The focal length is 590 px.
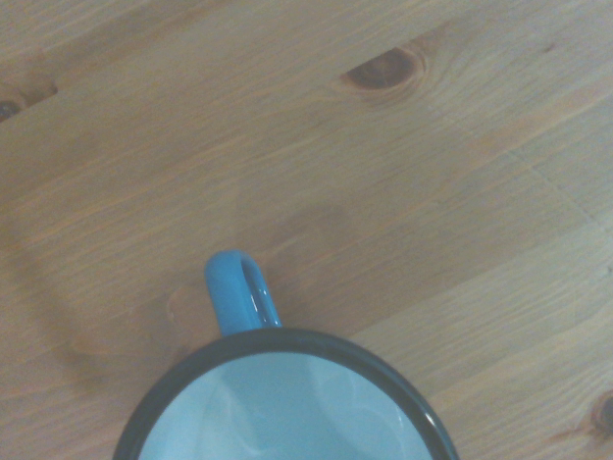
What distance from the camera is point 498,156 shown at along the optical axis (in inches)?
8.82

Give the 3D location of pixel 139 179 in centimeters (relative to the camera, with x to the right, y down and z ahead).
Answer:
(-6.6, -2.0, 23.7)

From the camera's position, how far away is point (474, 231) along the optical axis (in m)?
0.222

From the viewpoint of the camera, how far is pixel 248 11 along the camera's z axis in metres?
0.239

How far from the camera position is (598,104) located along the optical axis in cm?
22.2

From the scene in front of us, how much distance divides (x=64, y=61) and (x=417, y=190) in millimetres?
151

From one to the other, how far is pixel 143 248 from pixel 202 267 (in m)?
0.025

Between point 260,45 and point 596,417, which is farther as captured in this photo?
point 260,45

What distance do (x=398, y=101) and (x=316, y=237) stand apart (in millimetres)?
62

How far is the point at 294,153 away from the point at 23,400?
5.58 inches

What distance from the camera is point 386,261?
224 mm

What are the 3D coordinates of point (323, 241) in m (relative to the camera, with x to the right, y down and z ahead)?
(0.006, 0.005, 0.228)

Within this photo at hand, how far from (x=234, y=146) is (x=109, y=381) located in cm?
10.3

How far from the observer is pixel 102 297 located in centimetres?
23.3

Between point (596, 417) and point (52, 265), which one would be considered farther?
point (52, 265)

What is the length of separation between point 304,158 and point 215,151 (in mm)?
36

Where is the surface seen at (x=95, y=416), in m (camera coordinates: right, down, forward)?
(-0.080, 0.071, 0.229)

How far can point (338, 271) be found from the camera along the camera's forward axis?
0.742ft

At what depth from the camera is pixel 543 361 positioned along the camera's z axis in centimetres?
21.5

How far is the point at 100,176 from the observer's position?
238mm

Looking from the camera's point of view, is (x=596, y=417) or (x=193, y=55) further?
(x=193, y=55)
